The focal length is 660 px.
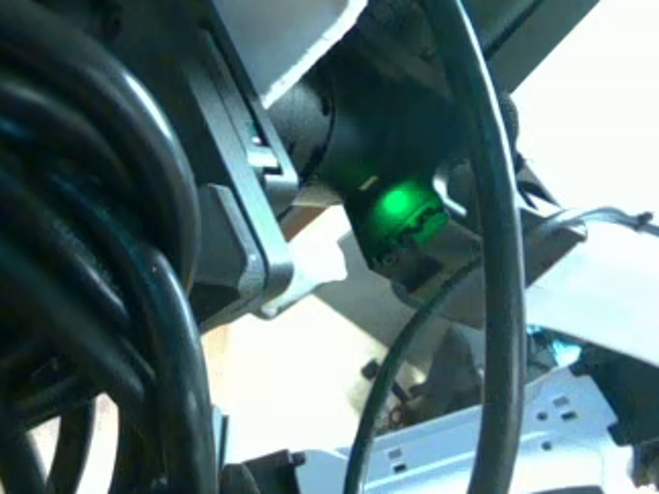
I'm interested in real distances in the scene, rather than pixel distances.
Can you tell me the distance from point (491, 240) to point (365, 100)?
119 millimetres

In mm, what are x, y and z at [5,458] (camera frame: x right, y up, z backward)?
(-50, -33, -94)

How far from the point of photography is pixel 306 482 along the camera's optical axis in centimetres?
44.1

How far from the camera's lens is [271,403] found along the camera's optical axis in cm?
229.4

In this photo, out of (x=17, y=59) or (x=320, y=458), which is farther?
(x=320, y=458)

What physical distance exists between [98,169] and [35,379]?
1.48 inches

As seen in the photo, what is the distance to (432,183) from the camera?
9.28 inches

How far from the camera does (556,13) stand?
21.6cm

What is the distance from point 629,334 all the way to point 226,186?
0.27 metres

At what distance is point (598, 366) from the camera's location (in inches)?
16.95

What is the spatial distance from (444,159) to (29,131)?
0.574 feet

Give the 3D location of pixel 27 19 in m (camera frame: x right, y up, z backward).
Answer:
(-0.036, 0.028, -0.075)

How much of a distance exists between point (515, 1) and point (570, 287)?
143 mm

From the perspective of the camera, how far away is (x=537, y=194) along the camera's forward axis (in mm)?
290

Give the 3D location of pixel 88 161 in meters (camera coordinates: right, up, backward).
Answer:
(-0.032, 0.012, -0.085)

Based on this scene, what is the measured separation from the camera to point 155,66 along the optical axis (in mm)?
131

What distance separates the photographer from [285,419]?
2.29 m

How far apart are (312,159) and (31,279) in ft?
0.43

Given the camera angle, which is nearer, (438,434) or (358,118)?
(358,118)

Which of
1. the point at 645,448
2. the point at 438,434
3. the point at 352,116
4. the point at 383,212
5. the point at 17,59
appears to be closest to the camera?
the point at 17,59

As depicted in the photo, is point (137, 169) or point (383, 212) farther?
point (383, 212)

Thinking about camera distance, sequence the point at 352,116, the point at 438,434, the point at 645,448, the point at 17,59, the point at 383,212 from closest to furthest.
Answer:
the point at 17,59
the point at 352,116
the point at 383,212
the point at 645,448
the point at 438,434

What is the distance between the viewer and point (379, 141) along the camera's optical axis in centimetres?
23.7
